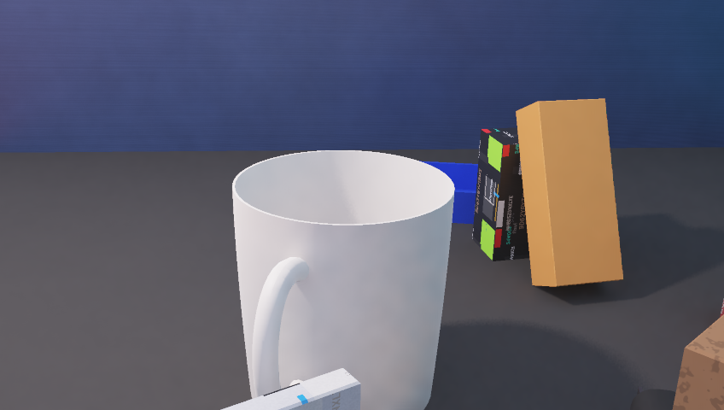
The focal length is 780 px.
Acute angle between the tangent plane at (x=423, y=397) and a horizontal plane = 86°
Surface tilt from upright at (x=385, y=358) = 3°
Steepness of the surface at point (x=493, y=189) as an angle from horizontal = 90°
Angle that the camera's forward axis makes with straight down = 69°
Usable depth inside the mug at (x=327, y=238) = 3.9 in
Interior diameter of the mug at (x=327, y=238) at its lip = 3.8 in
